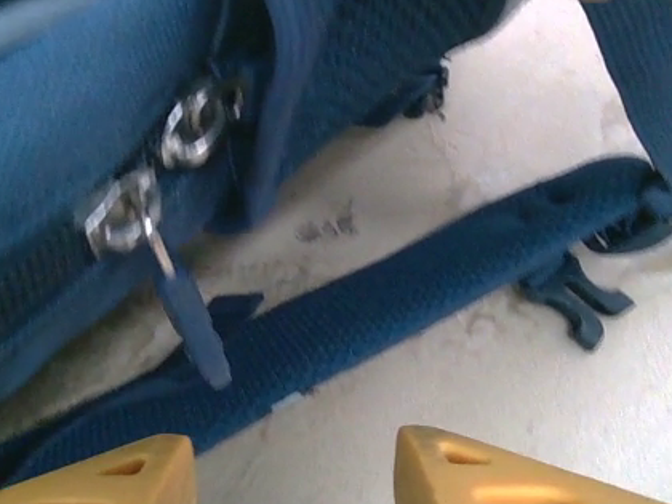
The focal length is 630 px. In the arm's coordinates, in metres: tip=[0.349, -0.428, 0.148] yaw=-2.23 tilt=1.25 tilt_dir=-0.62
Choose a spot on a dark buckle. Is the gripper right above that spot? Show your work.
Dark buckle: at (580, 301)
Going straight down, the gripper lands: below the picture
Offset right in the picture ≈ 0.096 m
Offset up in the picture ≈ 0.116 m
Picture right, in the arm's axes = (cos(yaw), sin(yaw)) = (cos(-2.23), sin(-2.23)) = (-0.612, -0.790)
Picture up, in the arm's axes = (-sin(yaw), cos(yaw)) = (0.790, -0.612)
Move = offset right × picture right + offset up × picture up = 0.096 × (-0.612, -0.790) + 0.116 × (0.790, -0.612) = (0.033, -0.147) m
Target = tip + move = (0.349, -0.428) + (0.033, -0.147) = (0.382, -0.575) m
Distance to move = √(0.033² + (-0.147)²) = 0.151 m
Lined up (within 0.02 m)? 0.151 ≥ 0.02, so no
